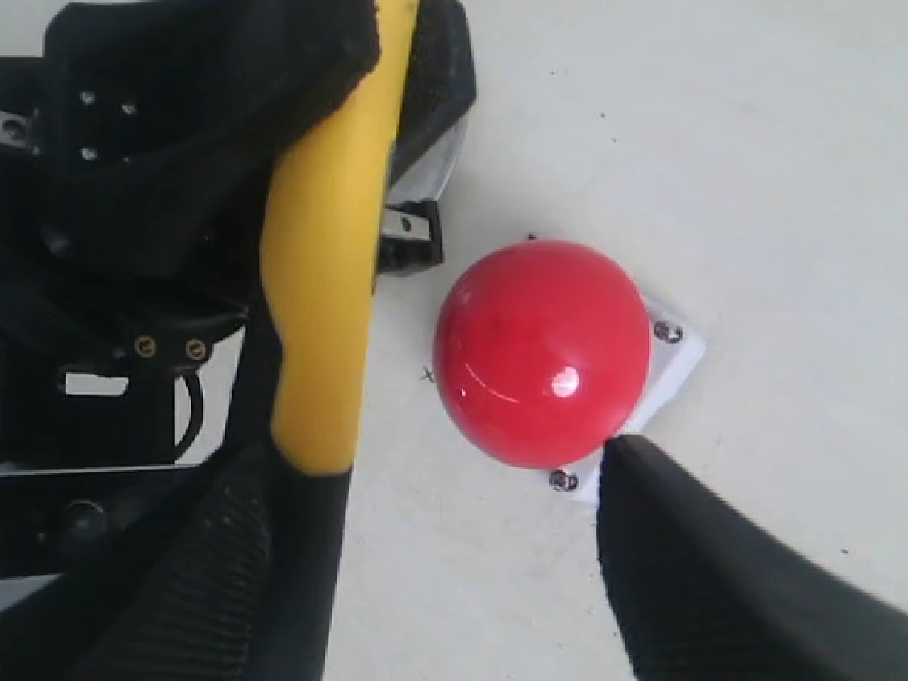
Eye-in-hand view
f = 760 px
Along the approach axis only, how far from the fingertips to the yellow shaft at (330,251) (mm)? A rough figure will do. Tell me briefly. 11 mm or so.
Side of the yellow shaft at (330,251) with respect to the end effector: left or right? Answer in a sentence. For the yellow shaft at (330,251), it's left.
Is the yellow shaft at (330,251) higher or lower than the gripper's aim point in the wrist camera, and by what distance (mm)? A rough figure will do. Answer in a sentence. Nudge it 37 mm up.
